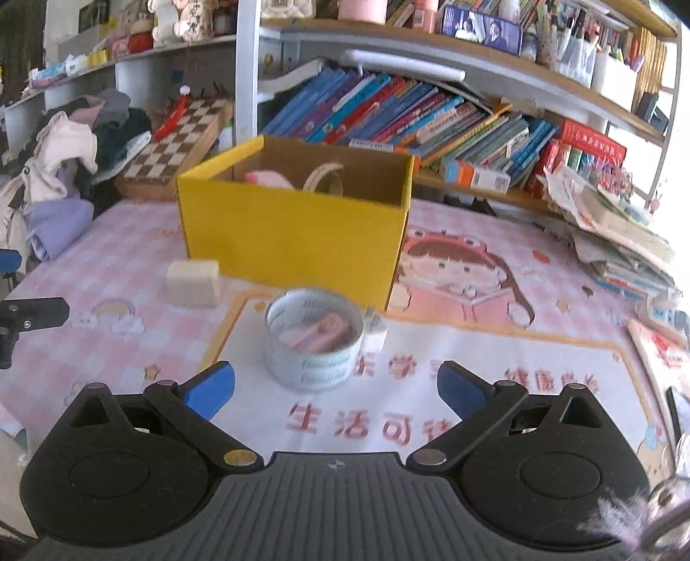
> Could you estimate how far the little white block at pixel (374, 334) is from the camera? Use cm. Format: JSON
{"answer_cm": 27.8}
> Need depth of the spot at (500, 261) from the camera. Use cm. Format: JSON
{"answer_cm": 44.3}
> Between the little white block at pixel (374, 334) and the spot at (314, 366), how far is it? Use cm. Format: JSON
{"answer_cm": 7.1}
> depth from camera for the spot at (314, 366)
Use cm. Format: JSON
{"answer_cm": 23.1}
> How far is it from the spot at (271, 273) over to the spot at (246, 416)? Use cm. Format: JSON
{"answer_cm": 15.9}
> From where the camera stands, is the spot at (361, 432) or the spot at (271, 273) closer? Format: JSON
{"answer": "spot at (361, 432)"}
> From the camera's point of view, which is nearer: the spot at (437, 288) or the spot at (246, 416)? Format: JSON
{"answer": "spot at (246, 416)"}
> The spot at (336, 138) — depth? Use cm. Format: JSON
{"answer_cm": 63.1}
